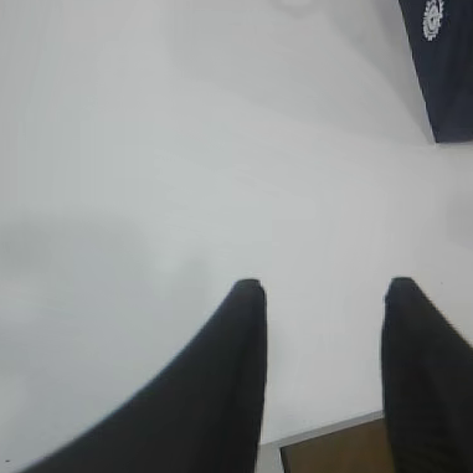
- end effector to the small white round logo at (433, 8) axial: 34 centimetres
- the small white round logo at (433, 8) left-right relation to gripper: right
